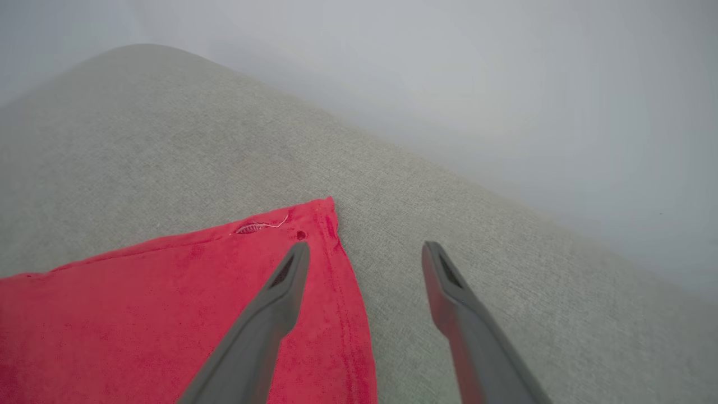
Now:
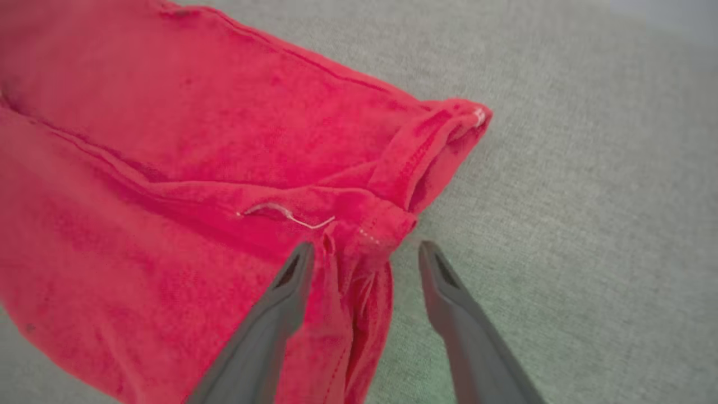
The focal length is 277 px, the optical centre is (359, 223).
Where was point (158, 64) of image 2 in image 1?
[260, 276]
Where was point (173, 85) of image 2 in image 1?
hidden
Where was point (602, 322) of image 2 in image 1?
out of view
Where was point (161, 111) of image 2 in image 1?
hidden
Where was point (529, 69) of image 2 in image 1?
[611, 339]
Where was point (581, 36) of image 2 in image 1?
[653, 302]
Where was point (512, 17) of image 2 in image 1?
[587, 275]
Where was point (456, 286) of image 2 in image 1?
on the gripper
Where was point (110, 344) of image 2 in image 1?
out of view
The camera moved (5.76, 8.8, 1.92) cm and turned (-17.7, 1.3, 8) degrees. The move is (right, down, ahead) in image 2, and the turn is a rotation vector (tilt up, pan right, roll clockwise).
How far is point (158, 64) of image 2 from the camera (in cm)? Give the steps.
In image 1: (260, 276)
Lens distortion: small
Corrected for the turn = (260, 276) rotated by (17.7, -1.3, -8) degrees = (257, 204)
Parallax in y = 204 - 64 = 140 px
Pixels from centre = 204 - 223 = -19 px
Depth = (focal length * move down - pixels from centre * move ahead) / parallax = (277 * 8.8 - (-19) * 1.92) / 140 = (2437.6 - (-36.48)) / 140 = 2474.08 / 140 = 17.7 cm
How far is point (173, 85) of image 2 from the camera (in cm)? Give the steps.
In image 1: hidden, so can't triangulate
Depth ≈ 16.6 cm
